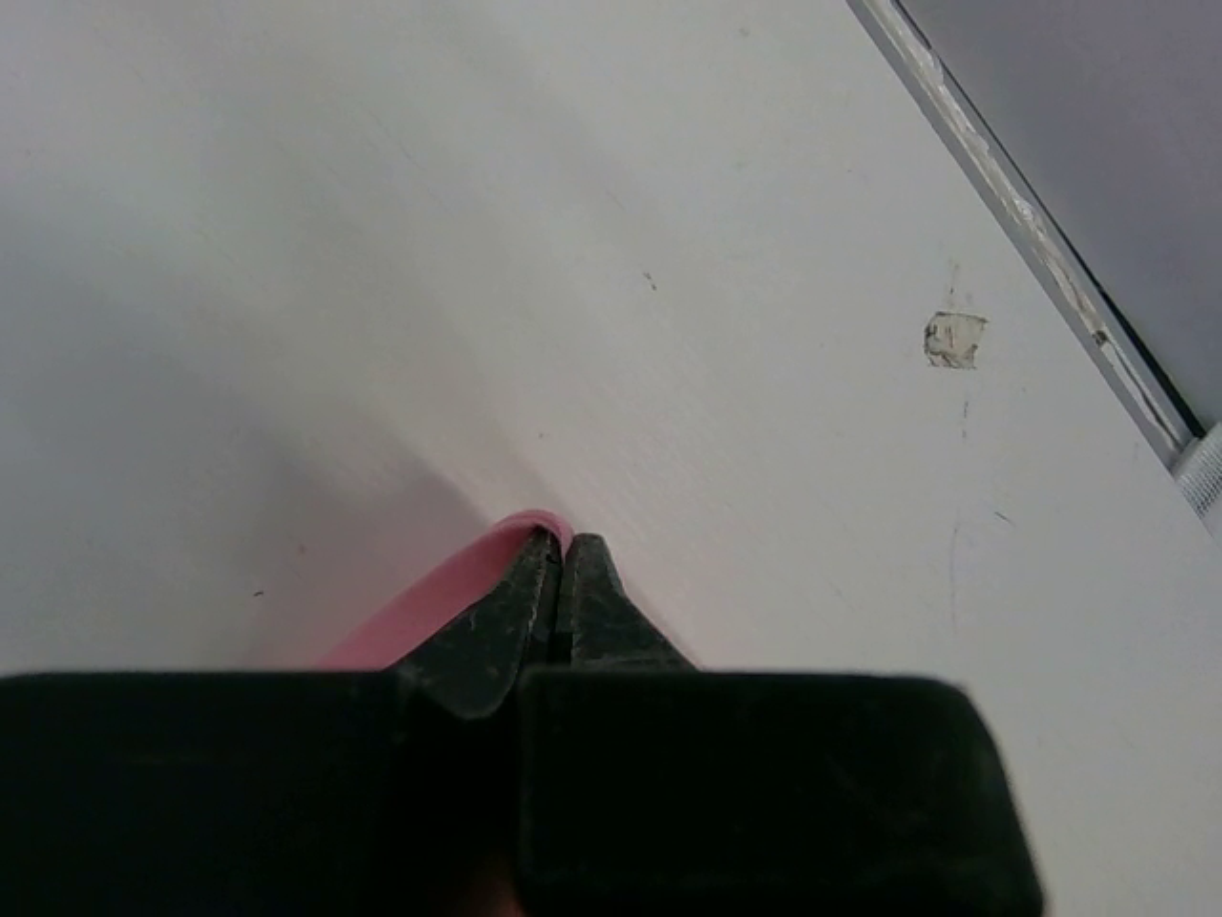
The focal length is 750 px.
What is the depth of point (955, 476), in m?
0.271
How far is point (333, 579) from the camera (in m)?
0.187
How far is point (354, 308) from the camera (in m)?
0.191
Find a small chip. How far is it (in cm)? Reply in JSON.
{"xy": [951, 341], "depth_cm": 27.2}
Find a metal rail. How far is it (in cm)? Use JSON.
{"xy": [1032, 230], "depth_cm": 31.7}
